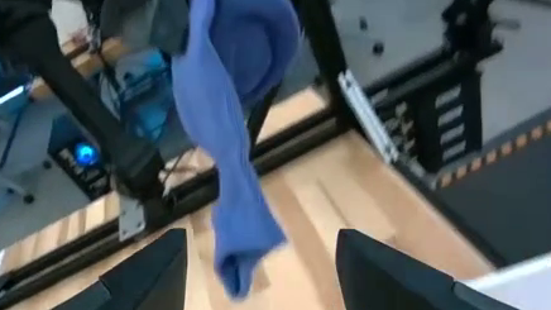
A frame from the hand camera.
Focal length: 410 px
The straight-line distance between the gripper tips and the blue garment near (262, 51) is 11 centimetres.
